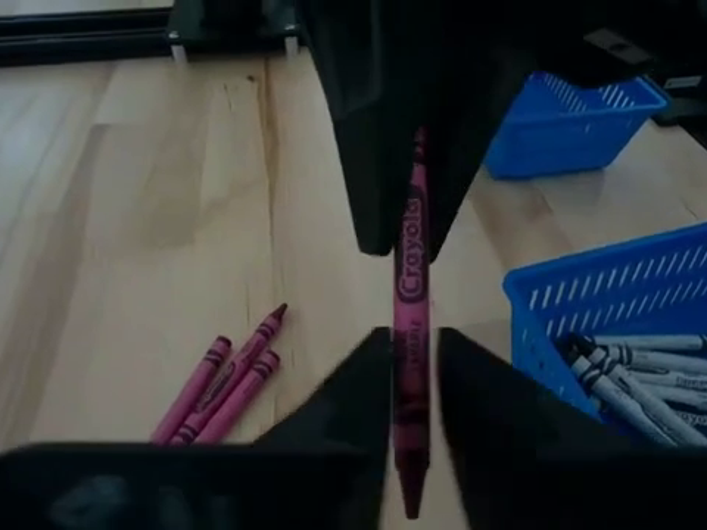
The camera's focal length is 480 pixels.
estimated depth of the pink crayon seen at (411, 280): 107 mm.
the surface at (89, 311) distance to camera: 265 mm.
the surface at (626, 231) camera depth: 296 mm.
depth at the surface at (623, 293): 229 mm.
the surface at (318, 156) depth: 355 mm.
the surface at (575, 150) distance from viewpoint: 314 mm.
